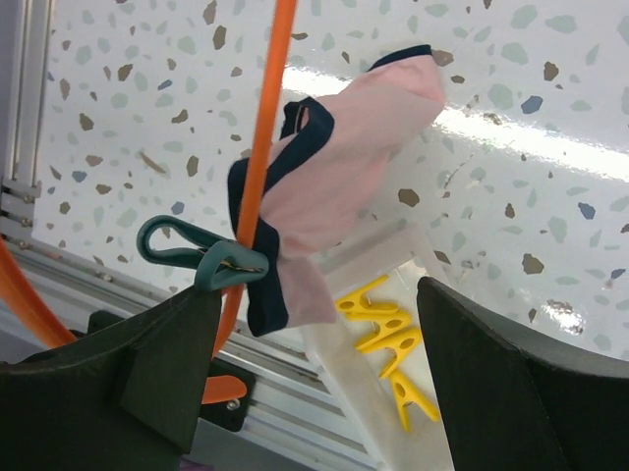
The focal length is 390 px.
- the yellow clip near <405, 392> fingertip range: 25cm
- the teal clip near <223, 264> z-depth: 14cm
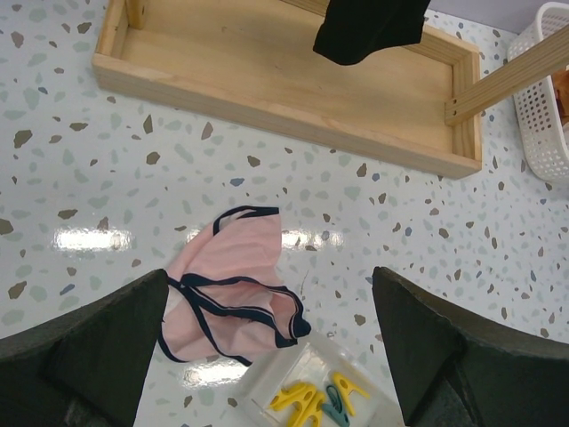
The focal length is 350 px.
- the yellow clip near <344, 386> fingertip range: 37cm
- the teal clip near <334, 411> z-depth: 43cm
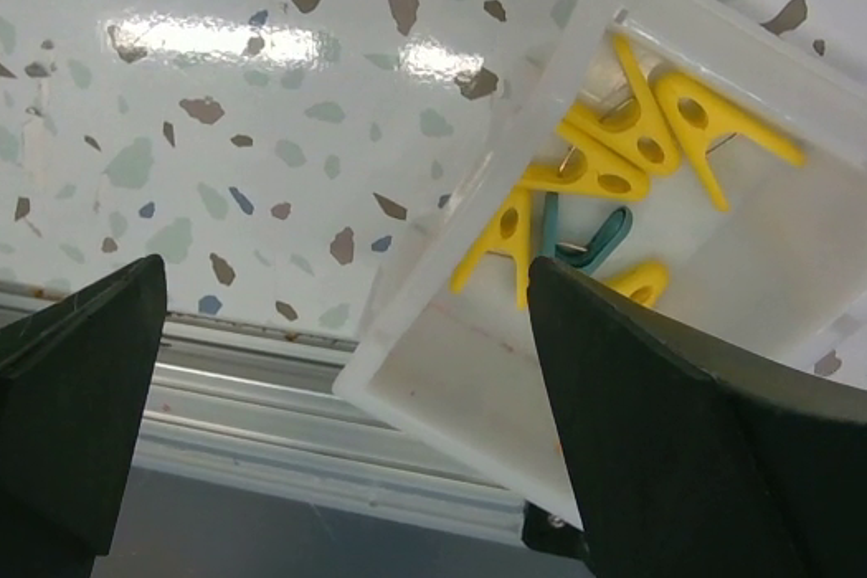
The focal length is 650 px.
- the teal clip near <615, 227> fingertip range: 16cm
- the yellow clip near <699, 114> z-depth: 24cm
